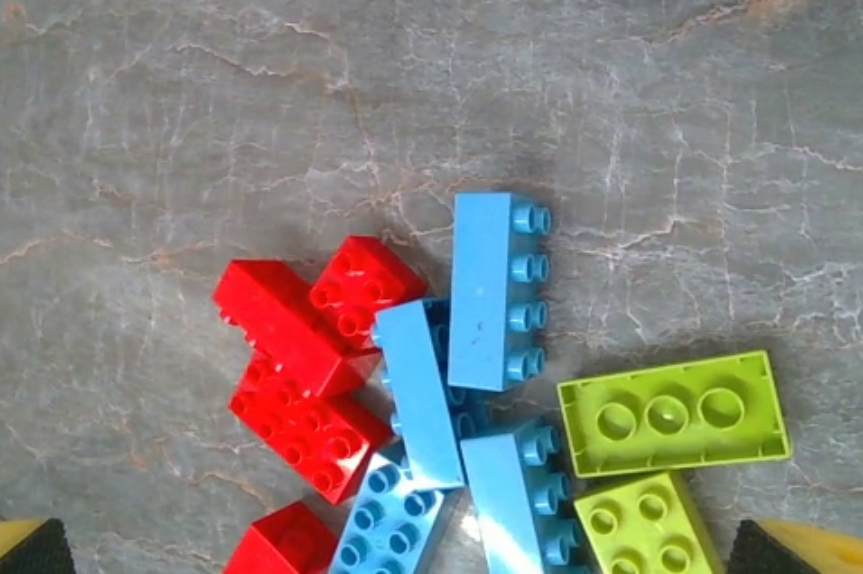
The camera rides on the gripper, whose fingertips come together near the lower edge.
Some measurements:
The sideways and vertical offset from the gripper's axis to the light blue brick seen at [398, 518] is 0.1 cm to the right and 11.7 cm down.
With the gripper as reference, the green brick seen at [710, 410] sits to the right.
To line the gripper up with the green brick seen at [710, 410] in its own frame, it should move 9.6 cm to the right and 5.6 cm down.
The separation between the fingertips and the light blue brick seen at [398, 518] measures 17.3 cm.
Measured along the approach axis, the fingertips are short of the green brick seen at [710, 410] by 10.9 cm.
